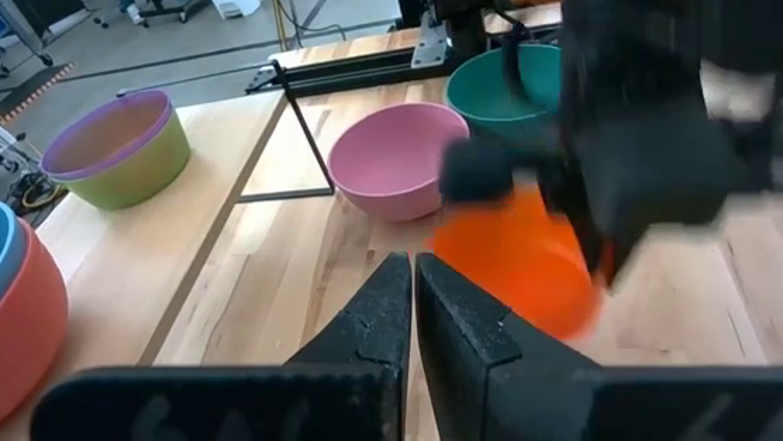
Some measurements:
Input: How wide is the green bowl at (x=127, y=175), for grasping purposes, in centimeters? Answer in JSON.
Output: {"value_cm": 10.3}
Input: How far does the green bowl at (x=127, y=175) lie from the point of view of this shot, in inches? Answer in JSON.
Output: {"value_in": 14.5}
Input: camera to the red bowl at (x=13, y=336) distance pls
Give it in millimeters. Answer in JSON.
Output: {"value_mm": 229}
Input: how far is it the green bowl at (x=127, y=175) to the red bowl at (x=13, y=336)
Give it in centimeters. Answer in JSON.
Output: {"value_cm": 16.4}
